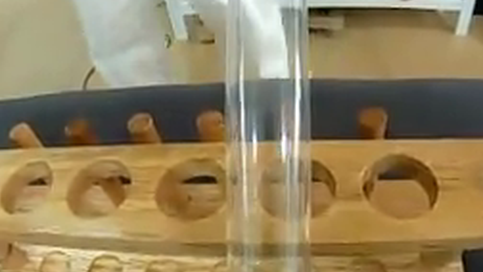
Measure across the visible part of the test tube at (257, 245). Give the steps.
Real size ≈ 1.9 cm
Edge pixels: (228, 246), (308, 245)
Apparent size = √((308 − 228)² + (246 − 245)²) = 80 px
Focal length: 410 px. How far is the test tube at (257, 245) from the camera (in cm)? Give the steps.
Depth = focal length × real size ÷ apparent size = 410 × 1.9 ÷ 80 = 9.7 cm
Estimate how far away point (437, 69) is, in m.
1.367
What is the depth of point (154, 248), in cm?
10.9
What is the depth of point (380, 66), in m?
1.388
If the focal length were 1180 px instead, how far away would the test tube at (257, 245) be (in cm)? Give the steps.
Depth = focal length × real size ÷ apparent size = 1180 × 1.9 ÷ 80 = 28.0 cm
